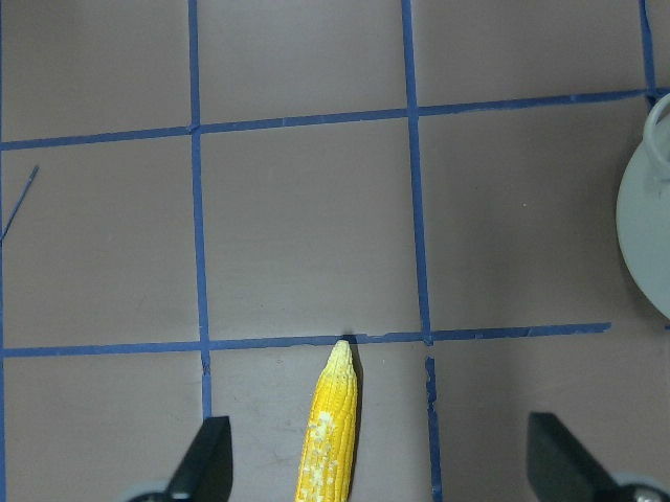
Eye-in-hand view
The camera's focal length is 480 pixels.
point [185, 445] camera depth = 522 mm.
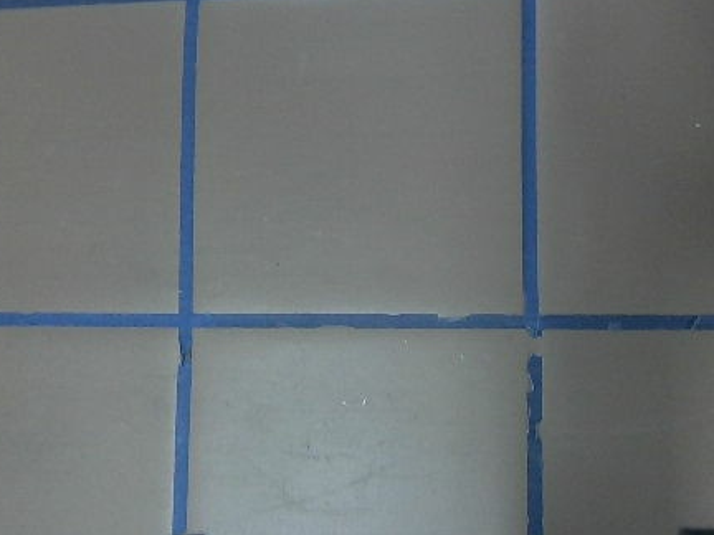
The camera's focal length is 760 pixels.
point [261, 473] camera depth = 514 mm.
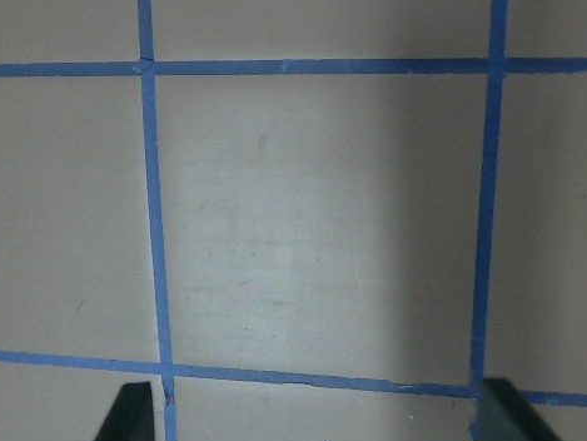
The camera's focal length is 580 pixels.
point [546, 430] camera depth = 125 mm.
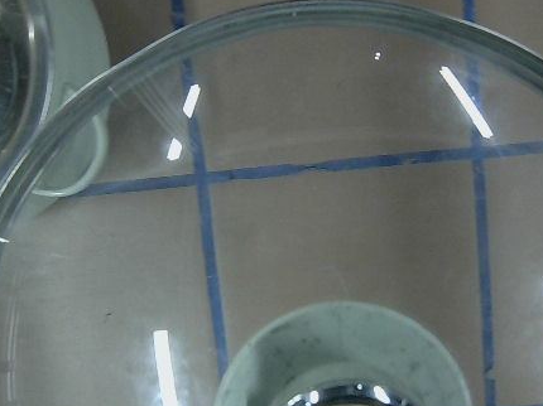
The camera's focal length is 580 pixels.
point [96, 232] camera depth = 504 mm.
